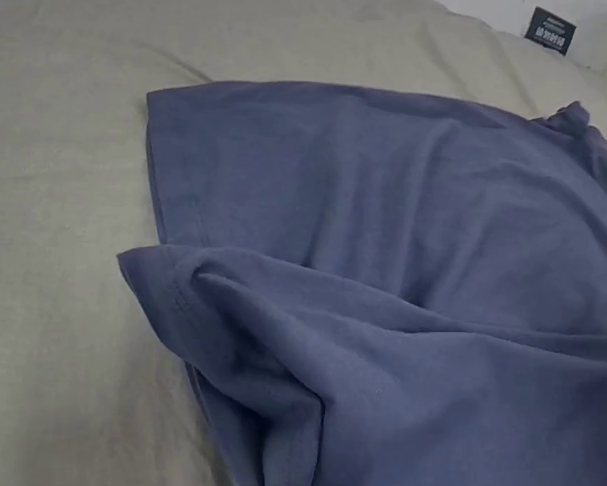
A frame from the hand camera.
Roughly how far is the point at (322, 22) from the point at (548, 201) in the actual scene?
15.2 inches.
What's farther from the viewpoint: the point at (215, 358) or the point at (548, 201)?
The point at (548, 201).
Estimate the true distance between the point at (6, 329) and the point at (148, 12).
19.3 inches.
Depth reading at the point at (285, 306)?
5.7 inches.
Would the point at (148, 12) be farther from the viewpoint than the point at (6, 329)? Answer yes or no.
Yes.
